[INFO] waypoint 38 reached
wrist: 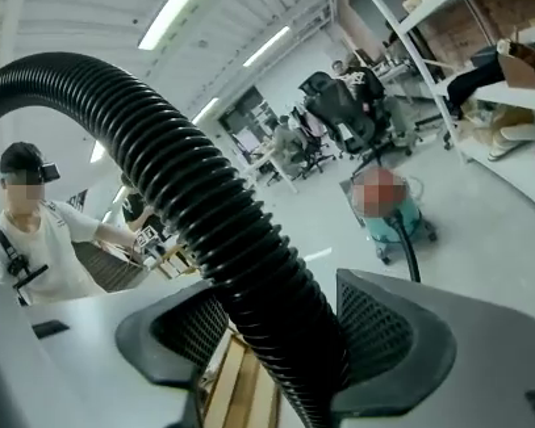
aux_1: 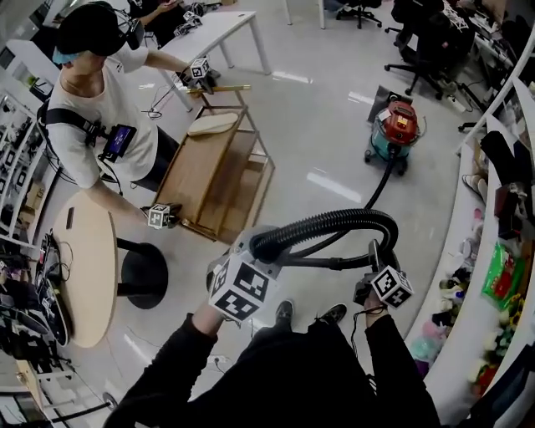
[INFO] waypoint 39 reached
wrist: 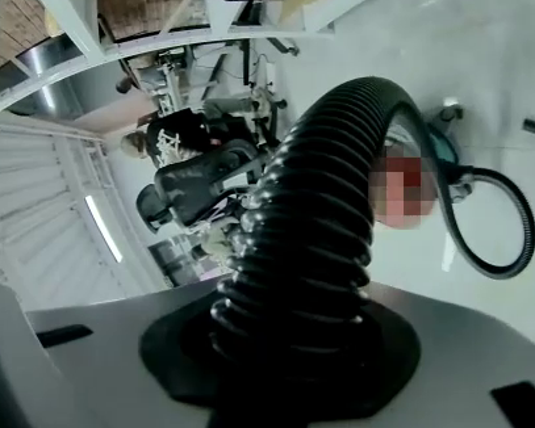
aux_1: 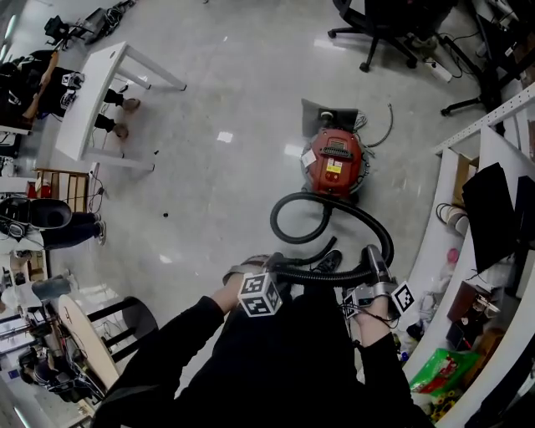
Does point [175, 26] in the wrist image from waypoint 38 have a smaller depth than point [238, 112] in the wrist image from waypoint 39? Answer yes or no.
no
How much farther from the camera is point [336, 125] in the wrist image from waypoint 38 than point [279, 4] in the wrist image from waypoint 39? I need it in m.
0.86 m
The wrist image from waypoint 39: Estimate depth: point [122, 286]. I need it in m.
about 3.55 m
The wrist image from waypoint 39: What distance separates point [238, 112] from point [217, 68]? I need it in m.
about 1.44 m
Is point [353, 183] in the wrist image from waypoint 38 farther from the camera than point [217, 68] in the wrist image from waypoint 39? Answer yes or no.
no
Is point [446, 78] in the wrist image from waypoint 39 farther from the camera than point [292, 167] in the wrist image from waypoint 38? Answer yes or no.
no
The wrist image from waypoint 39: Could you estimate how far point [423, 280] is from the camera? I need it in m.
about 0.95 m
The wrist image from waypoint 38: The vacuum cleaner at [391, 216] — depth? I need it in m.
about 0.89 m
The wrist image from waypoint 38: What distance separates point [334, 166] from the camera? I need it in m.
about 2.93 m
